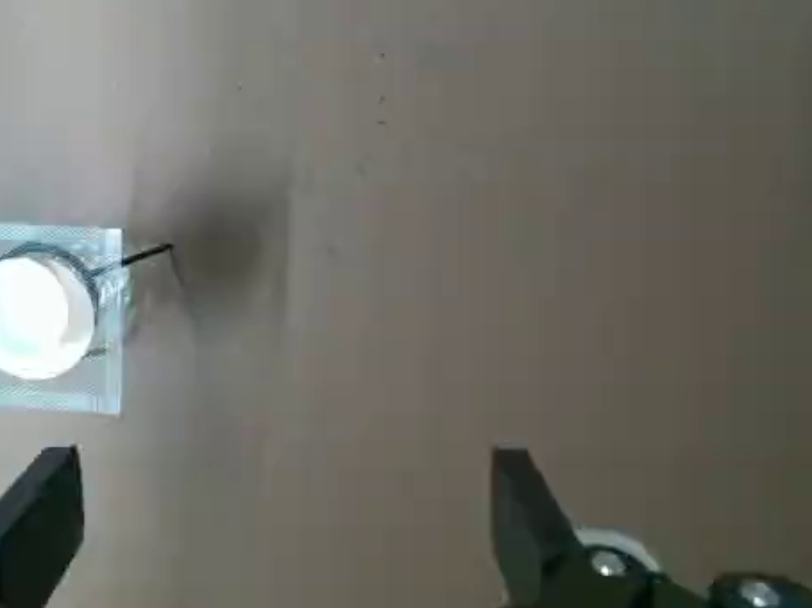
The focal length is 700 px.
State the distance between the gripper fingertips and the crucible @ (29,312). About 13.8in.
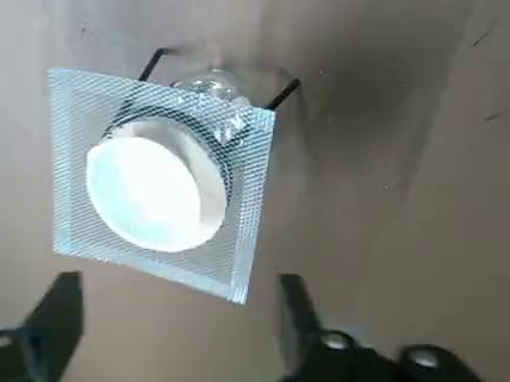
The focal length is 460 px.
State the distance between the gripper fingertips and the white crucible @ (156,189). About 3.7in.
